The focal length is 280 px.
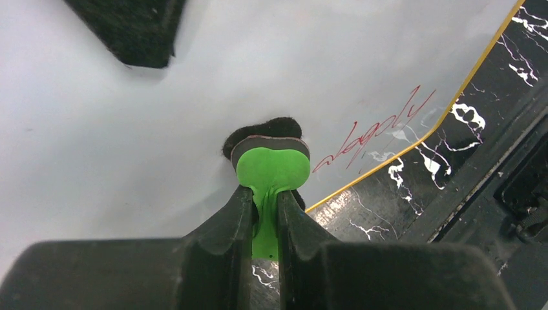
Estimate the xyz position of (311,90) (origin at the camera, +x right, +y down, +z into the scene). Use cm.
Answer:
(2.0, -3.2, 13.3)

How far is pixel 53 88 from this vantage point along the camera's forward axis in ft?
0.255

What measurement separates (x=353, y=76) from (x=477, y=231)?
10.31 inches

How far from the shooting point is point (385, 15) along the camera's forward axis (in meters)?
0.123

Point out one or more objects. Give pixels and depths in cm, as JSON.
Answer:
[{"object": "green eraser", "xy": [272, 169], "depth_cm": 12.2}, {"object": "whiteboard", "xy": [129, 130], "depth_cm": 10.1}]

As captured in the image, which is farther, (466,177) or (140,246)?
(466,177)

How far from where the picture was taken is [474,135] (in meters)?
0.308

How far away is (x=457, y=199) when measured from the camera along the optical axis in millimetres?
296

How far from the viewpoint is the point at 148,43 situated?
6.9cm

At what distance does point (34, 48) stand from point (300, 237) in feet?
0.277

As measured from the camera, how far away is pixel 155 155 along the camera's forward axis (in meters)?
0.117

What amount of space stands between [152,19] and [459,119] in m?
0.344

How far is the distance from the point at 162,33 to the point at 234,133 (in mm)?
64

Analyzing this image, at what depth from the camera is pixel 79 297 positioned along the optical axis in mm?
30

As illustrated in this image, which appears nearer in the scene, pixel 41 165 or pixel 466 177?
pixel 41 165

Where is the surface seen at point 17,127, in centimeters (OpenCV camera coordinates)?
(-7.2, -0.9, 7.9)

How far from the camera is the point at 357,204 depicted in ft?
0.926

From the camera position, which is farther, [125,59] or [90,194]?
[90,194]
